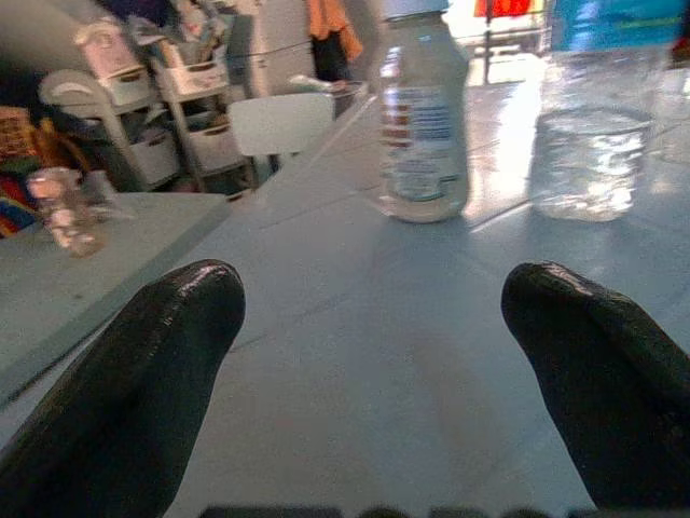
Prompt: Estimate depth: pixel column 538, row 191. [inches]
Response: Approximately 10.8 in

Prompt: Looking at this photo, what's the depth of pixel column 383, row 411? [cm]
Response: Approximately 16.0 cm

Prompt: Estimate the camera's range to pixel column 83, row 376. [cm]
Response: Approximately 6.1 cm

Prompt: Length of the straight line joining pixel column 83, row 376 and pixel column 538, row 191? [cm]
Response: Approximately 27.1 cm

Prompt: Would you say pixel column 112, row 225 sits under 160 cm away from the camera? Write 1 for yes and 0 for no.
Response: 1

